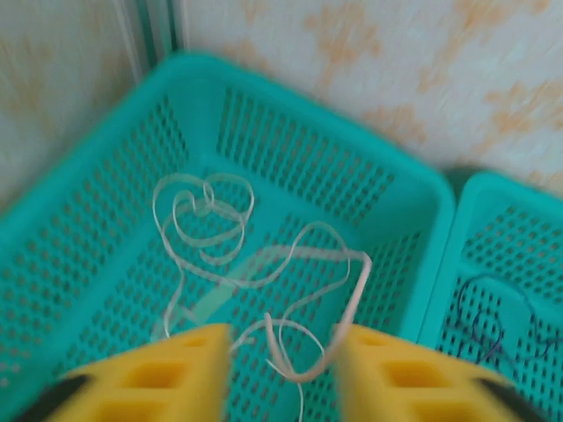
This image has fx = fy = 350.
Q1. Find the depth of the teal basket at (290, 158).
A1. 326 millimetres

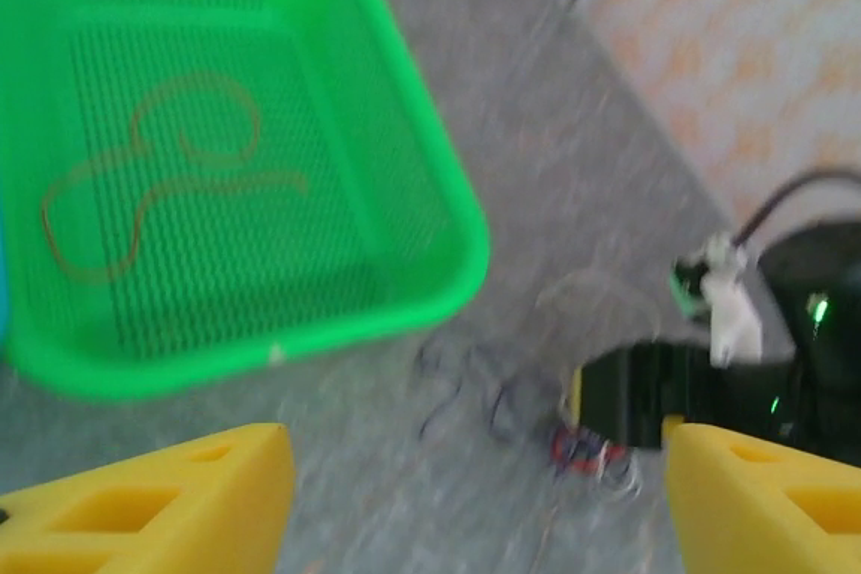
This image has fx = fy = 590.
Q2. Find the depth of the green basket at (450, 268).
A2. 377 millimetres

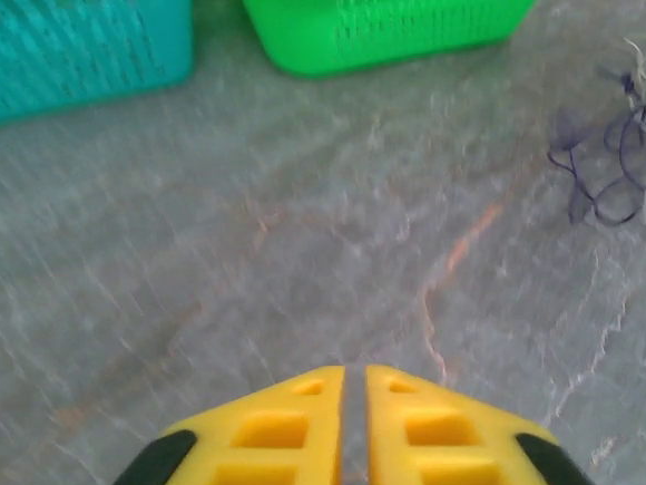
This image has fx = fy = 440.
Q3. Find the depth of the green basket at (388, 22).
A3. 265 millimetres

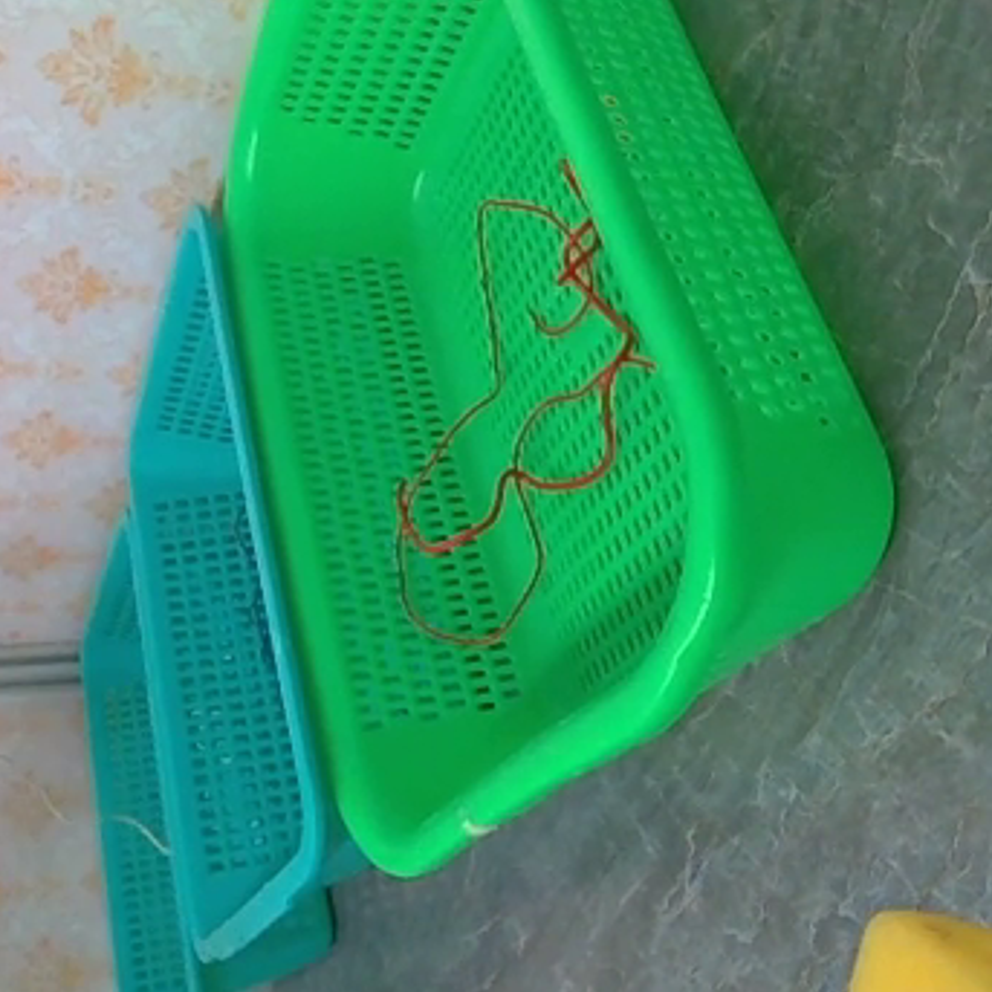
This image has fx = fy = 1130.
Q4. Find the depth of the green basket at (796, 345).
A4. 309 millimetres

